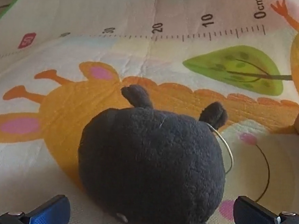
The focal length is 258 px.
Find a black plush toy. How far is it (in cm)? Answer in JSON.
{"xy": [150, 170], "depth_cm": 12.5}
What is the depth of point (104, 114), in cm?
14.2
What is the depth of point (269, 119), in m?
0.276
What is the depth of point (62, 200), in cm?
12.4
